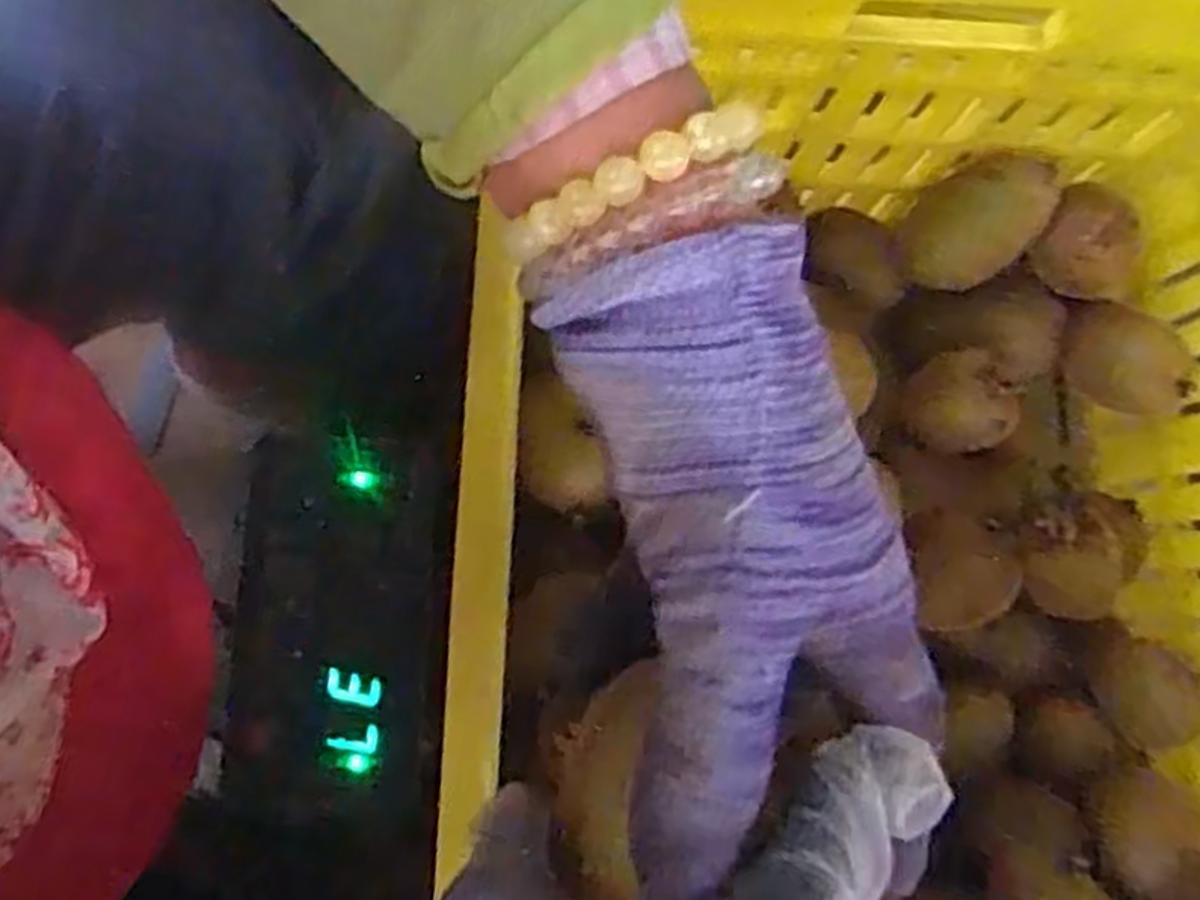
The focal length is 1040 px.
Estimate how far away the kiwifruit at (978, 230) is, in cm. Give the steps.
Edges: (903, 271), (1058, 171)
True size ≈ 9.2 cm
Apparent size = √((1058 - 903)² + (271 - 171)²) = 184 px
Distance from the camera = focal length × true size / apparent size = 1040 × 9.2 / 184 = 52.0 cm
